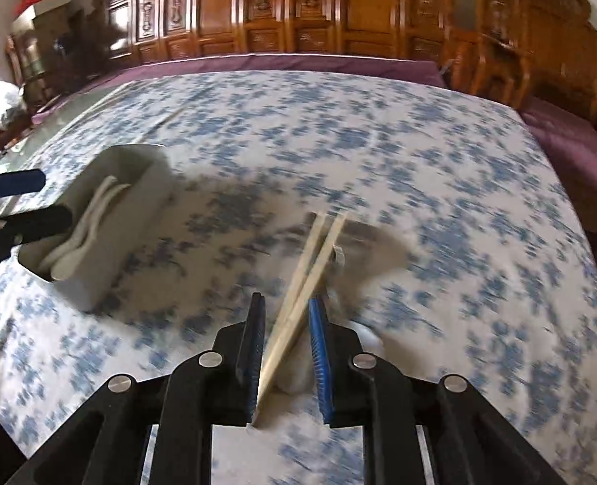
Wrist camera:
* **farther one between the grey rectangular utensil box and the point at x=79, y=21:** point at x=79, y=21
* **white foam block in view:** No
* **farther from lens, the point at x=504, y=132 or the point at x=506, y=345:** point at x=504, y=132
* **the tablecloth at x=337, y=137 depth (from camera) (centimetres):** 40.1
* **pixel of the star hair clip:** Not in frame
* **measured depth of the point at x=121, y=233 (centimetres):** 25.9
